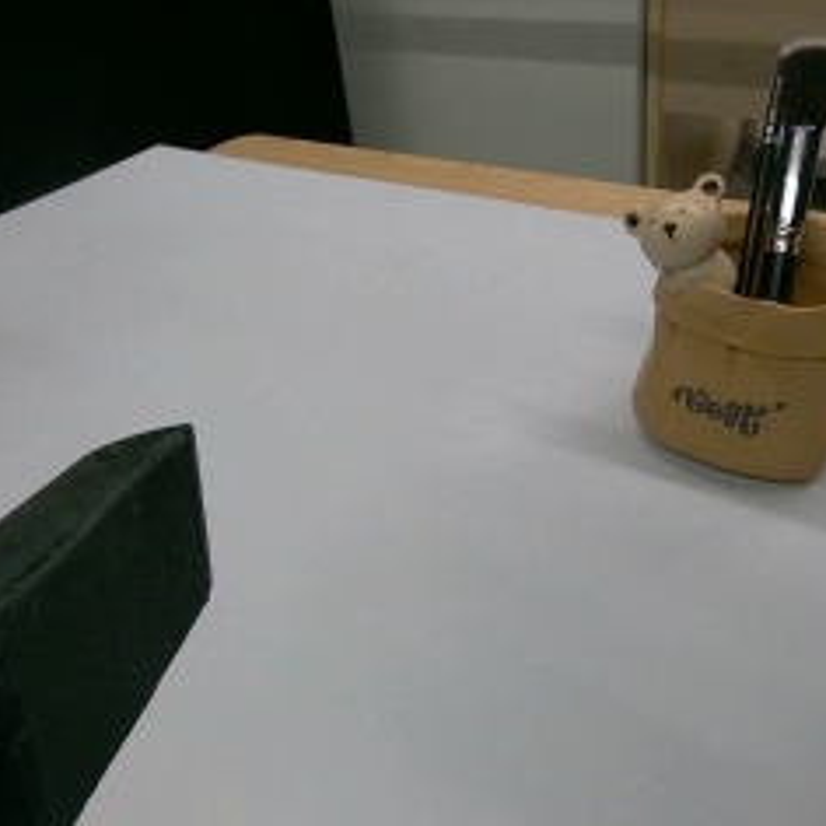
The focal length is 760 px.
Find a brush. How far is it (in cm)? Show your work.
Position in the image: (813, 78)
Opposite edges: (760, 274), (825, 38)
Size in pixels = sqrt((825 - 760)^2 + (274 - 38)^2) = 245 px
Physical size: about 8.3 cm
Distance from the camera = focal length * physical size / size in pixels = 760 * 8.3 / 245 = 25.7 cm
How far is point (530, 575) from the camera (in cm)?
25.9
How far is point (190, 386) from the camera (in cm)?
37.2
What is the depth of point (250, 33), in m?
1.439
